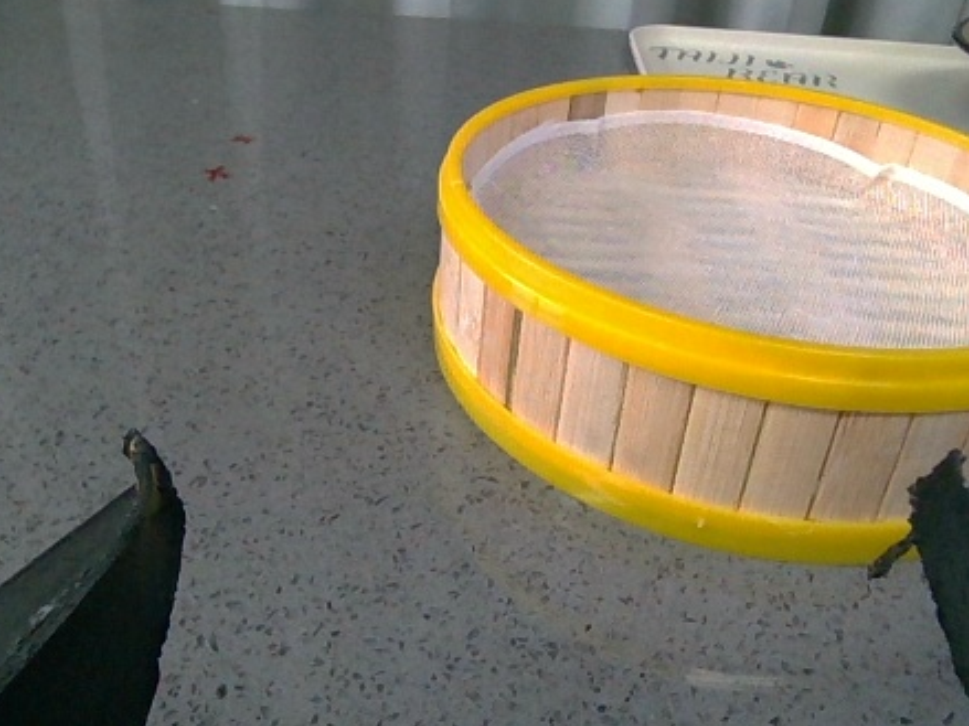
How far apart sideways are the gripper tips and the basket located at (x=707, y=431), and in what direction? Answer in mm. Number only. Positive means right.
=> +53
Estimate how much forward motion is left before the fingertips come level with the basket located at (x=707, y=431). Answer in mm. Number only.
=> 101
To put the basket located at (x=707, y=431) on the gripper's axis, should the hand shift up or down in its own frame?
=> down
